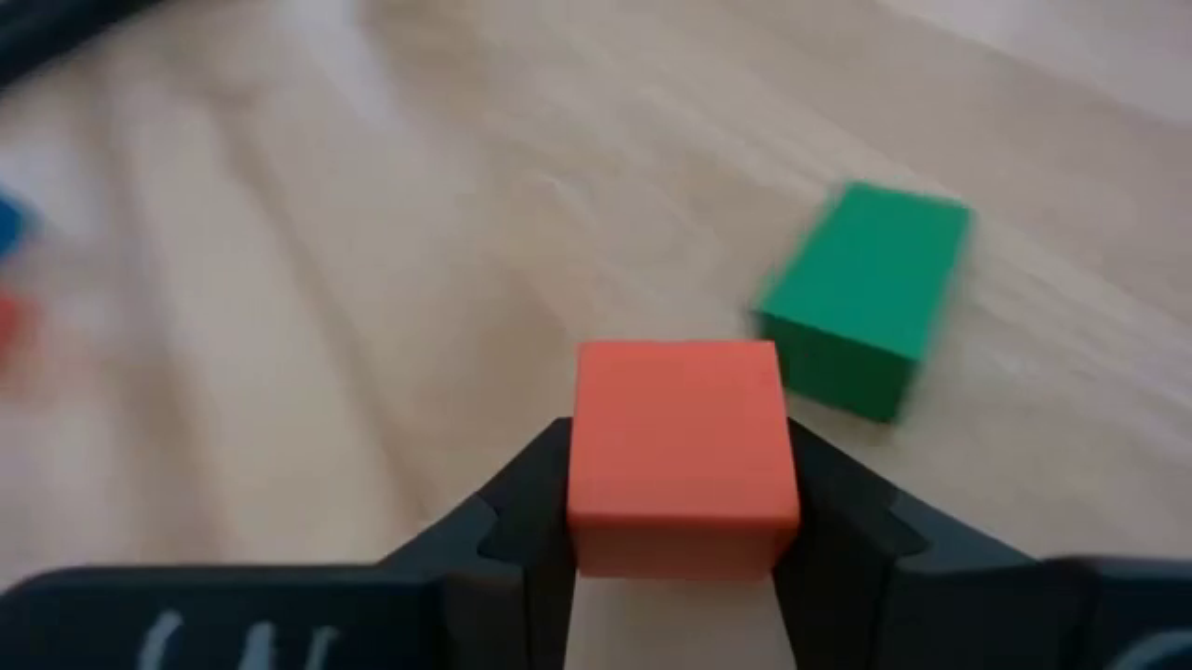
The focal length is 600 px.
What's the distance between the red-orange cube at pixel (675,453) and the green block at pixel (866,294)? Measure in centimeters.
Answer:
I'd say 5.6 centimeters.
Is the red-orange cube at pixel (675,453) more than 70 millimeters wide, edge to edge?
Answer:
no
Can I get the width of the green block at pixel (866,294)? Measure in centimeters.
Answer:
Just about 2.9 centimeters.
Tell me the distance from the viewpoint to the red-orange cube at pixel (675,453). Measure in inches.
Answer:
3.2 inches from the camera.
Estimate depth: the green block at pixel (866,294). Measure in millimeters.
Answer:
Close to 112 millimeters.
